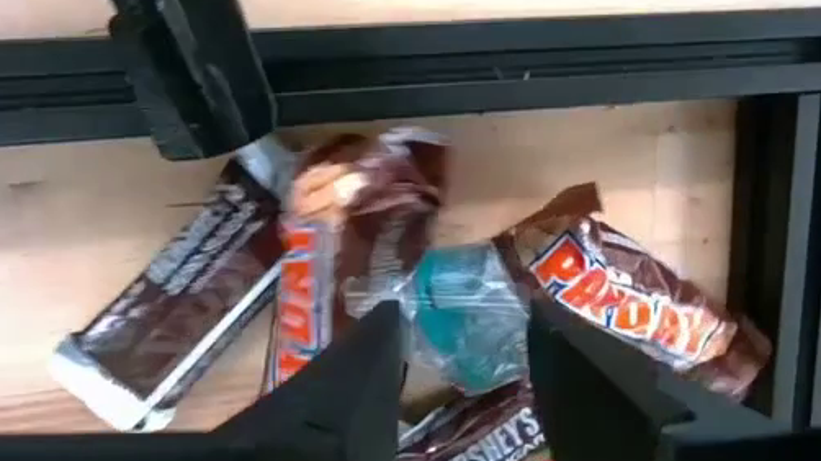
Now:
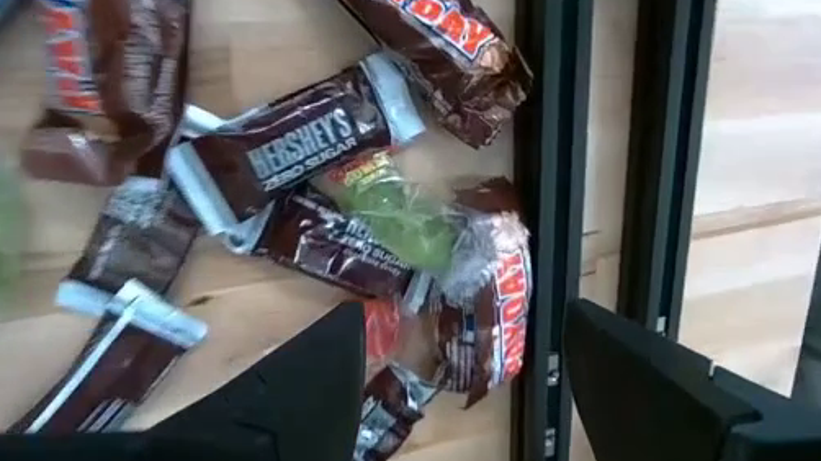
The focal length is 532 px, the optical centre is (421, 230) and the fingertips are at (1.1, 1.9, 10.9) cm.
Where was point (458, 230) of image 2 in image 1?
out of view
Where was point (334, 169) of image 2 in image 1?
out of view
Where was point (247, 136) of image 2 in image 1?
[427, 457]
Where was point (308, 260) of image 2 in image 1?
out of view
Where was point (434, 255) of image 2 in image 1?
out of view
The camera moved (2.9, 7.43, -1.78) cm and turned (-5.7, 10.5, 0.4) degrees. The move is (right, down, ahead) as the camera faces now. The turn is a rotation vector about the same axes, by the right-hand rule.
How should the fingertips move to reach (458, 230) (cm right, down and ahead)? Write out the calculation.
Same point in image 1: out of view, so can't triangulate
Depth ~ 18.3 cm
Right of the camera = (x - centre x) * depth / focal length = (458 - 421) * 18.3 / 532 = 1.3 cm
Down from the camera = (y - centre y) * depth / focal length = (230 - 230) * 18.3 / 532 = 0.0 cm
Offset = (right, down, depth) - fingertips = (1.3, 0.0, 18.3) - (1.1, 1.9, 10.9) = (0.2, -1.9, 7.4) cm
Between the fingers? no
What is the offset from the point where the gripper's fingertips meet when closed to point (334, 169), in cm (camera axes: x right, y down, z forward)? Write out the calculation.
Same point in image 1: out of view, so can't triangulate
Depth ~ 17.8 cm
Right of the camera = (x - centre x) * depth / focal length = (334 - 421) * 17.8 / 532 = -2.9 cm
Down from the camera = (y - centre y) * depth / focal length = (169 - 230) * 17.8 / 532 = -2.0 cm
Offset = (right, down, depth) - fingertips = (-2.9, -2.0, 17.8) - (1.1, 1.9, 10.9) = (-4.0, -3.9, 6.9) cm
Between the fingers? no
